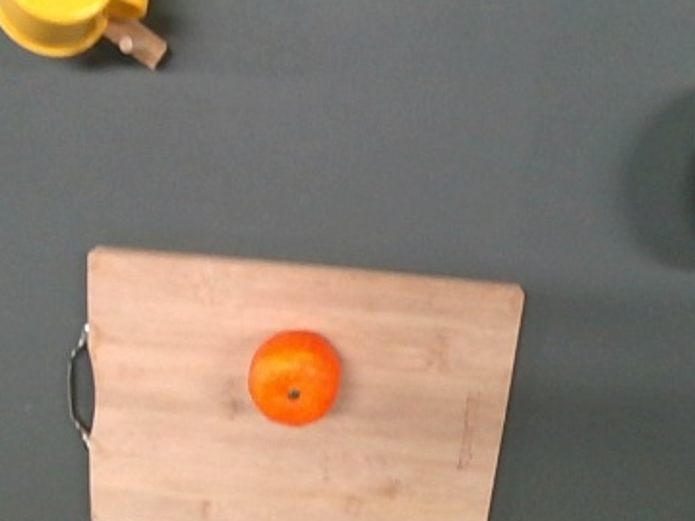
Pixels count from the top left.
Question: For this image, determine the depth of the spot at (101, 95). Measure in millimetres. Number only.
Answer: 549

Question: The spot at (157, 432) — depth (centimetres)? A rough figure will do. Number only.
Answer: 60

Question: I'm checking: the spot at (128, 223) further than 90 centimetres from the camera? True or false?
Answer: false

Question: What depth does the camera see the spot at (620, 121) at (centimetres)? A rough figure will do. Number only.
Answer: 55

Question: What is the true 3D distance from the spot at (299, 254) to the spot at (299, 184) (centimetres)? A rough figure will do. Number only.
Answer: 5

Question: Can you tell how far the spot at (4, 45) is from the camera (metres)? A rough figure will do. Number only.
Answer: 0.54

